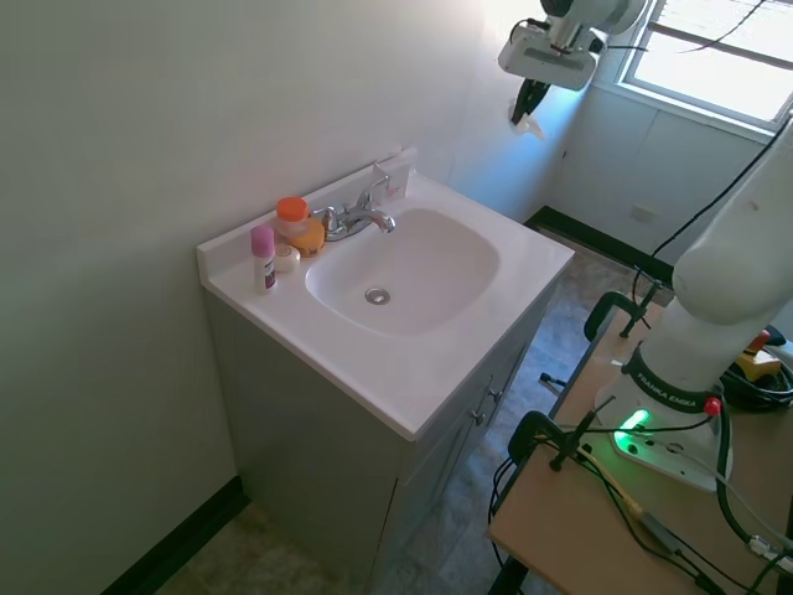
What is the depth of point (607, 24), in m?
0.792
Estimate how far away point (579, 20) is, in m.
0.791
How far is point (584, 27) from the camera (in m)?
0.873
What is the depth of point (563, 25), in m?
0.872
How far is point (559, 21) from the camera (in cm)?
87.2
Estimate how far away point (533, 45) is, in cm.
90.2
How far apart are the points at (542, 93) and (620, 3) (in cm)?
23.8
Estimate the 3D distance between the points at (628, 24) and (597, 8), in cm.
6.9
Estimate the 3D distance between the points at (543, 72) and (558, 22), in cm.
9.2
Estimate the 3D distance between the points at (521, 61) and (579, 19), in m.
0.146
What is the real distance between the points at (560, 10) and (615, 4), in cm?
8.4
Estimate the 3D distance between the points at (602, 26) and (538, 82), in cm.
17.9
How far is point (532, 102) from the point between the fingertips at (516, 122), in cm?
5.4
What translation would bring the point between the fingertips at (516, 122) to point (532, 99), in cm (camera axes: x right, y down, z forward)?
2.2, -2.9, -4.5
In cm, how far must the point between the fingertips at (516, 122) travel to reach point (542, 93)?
7.6
